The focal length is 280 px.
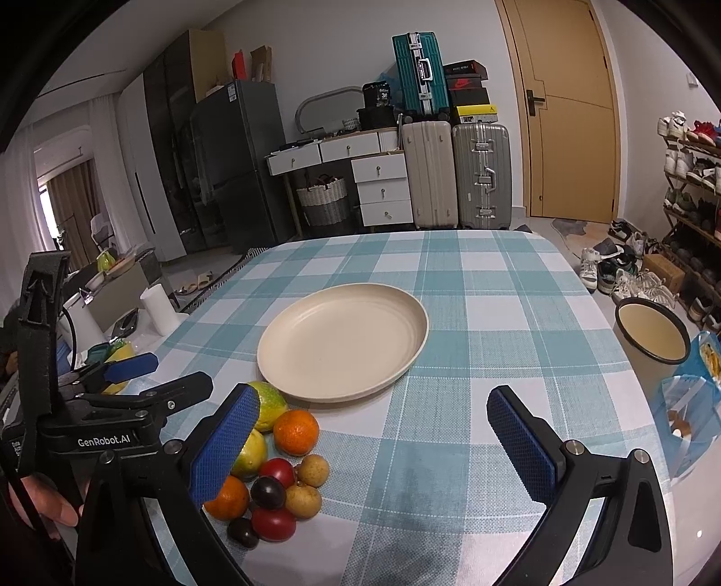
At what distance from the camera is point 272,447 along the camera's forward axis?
22.9cm

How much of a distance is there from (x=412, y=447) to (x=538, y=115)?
94.69 inches

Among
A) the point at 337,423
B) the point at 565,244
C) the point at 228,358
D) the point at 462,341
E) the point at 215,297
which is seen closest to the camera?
the point at 337,423

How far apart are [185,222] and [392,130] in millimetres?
2370

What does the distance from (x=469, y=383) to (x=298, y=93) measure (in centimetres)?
248.7

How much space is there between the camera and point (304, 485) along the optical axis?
175 millimetres

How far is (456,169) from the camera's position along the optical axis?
1616 millimetres

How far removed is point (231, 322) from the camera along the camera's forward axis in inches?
17.14

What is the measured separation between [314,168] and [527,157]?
1.73 meters

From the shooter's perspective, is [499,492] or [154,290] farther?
[154,290]

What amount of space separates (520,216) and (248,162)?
219.3cm

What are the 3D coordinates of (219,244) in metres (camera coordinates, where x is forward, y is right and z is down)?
(2.511, -1.607, -0.705)

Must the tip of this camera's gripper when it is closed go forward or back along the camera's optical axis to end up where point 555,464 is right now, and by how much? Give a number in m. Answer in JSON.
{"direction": "back", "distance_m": 0.073}

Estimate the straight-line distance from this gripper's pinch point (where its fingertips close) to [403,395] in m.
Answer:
0.15

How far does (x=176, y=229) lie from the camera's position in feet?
8.18

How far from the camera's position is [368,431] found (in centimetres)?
23.6

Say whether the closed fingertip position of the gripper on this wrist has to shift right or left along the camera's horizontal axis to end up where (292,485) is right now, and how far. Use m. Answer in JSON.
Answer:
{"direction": "left", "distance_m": 0.063}

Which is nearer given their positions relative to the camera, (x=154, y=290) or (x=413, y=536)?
(x=413, y=536)

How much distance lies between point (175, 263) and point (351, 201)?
2.41m

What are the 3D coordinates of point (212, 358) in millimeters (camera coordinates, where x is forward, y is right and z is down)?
(358, -239, 70)

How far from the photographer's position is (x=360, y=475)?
0.20 metres

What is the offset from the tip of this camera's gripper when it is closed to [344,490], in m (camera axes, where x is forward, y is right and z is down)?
(0.060, -0.024, 0.108)

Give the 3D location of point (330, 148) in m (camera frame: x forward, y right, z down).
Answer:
(1.671, -0.299, -1.139)

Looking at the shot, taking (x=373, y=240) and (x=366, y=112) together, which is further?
(x=366, y=112)

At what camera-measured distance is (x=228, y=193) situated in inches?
76.46

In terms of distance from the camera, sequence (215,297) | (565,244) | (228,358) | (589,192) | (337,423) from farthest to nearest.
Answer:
(589,192) → (565,244) → (215,297) → (228,358) → (337,423)

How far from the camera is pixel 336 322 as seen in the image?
1.227 feet
